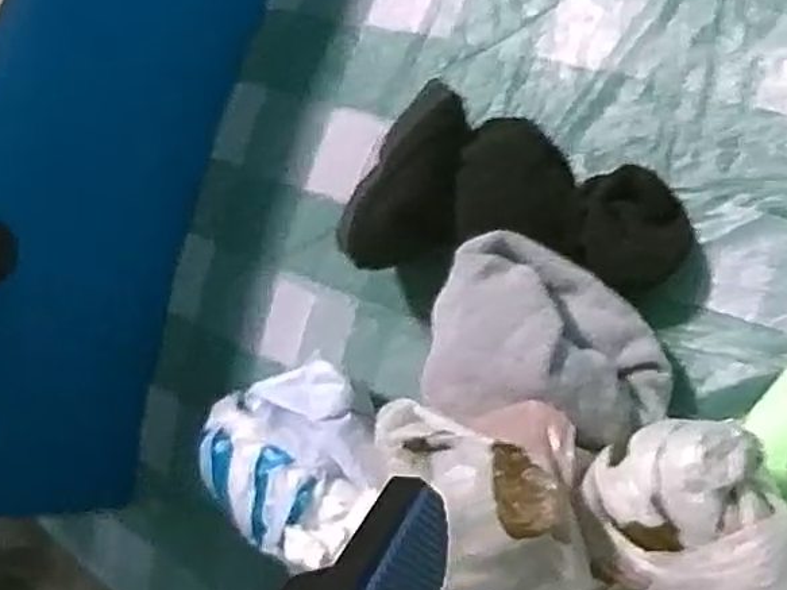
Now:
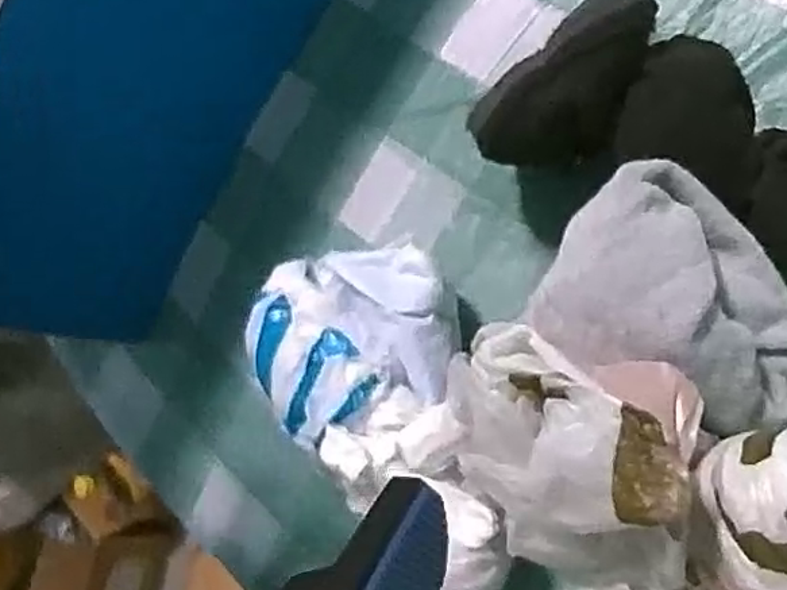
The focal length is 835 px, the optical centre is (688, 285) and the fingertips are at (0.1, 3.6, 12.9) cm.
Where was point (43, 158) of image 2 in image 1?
[0, 361]
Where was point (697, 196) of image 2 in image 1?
[532, 254]
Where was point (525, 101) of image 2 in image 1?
[373, 212]
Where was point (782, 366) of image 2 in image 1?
[647, 378]
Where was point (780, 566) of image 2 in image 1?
[661, 545]
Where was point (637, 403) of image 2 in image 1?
[507, 438]
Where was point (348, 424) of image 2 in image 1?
[302, 523]
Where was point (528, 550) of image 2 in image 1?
[461, 586]
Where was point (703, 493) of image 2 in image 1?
[588, 501]
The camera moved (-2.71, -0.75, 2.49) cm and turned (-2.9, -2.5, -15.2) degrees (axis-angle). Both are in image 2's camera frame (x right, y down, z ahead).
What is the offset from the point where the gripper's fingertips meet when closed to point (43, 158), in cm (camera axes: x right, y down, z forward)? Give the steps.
Same point in image 1: (0, 361)
Lens distortion: too large to triangulate
Estimated depth ≈ 17.9 cm
Right of the camera ≈ -17.9 cm
Down from the camera ≈ -3.5 cm
Offset = (right, down, depth) - fingertips = (-17.9, -3.5, 17.9) - (0.1, 3.6, 12.9) = (-18.0, -7.1, 5.0) cm
Between the fingers? no
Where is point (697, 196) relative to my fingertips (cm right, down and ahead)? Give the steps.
Same point in image 1: (532, 254)
Lens distortion: small
Corrected for the turn = (532, 254) rotated by (2.9, 2.5, 15.2) degrees = (587, 177)
Disparity in x = 587 - 697 = -110 px
Pixels from centre = 587 - 688 = -101 px
Depth = (focal length · move right - pixels from centre · move ahead) / disparity = (835 · (-2.71) - (-101) · 2.49) / (-110) = (-2262.85 - (-251.49)) / (-110) = -2011.36 / (-110) = 18.3 cm
Right of the camera = (x - centre x) · depth / focal length = (697 - 688) · 18.3 / 835 = 0.2 cm
Down from the camera = (y - centre y) · depth / focal length = (196 - 285) · 18.3 / 835 = -2.0 cm
Offset = (right, down, depth) - fingertips = (0.2, -2.0, 18.3) - (0.1, 3.6, 12.9) = (0.1, -5.6, 5.4) cm
Between the fingers? no
